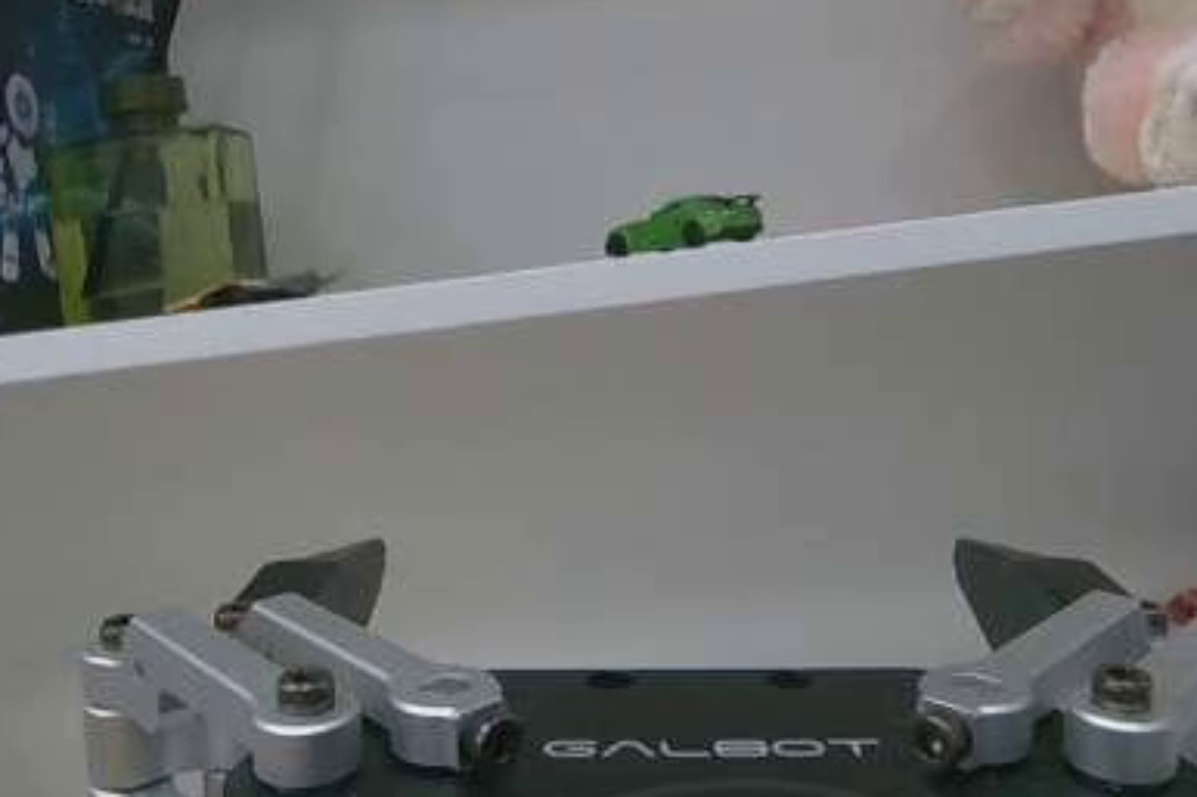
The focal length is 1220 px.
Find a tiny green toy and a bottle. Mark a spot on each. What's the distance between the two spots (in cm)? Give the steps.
Tiny green toy: at (705, 218), depth ≈ 55.3 cm
Bottle: at (159, 196), depth ≈ 58.2 cm
Gap in the image plane ≈ 25.8 cm
Depth gap = 58.2 − 55.3 = 2.9 cm
Distance = √(gap in the image plane² + depth gap²) = √(25.8² + 2.9²) = 26.0 cm
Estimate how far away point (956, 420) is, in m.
0.709
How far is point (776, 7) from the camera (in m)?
0.704
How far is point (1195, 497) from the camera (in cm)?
70.9
